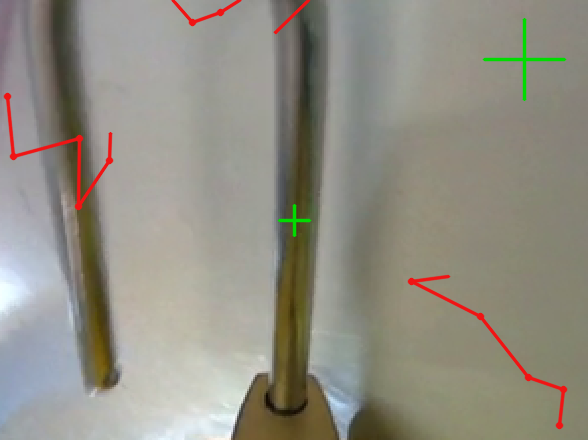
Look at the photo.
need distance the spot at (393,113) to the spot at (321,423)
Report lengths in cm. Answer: 3.8 cm
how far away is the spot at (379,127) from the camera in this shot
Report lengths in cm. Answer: 6.2 cm
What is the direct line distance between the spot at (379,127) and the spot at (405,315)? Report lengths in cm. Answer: 2.1 cm
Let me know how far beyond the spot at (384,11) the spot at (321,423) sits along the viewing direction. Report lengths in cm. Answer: 2.2 cm
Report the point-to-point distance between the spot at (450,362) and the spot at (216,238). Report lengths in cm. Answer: 3.3 cm
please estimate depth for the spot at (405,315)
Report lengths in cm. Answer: 7.2 cm
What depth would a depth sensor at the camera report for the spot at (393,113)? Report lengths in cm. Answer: 6.1 cm
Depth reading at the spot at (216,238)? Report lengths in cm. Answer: 8.6 cm
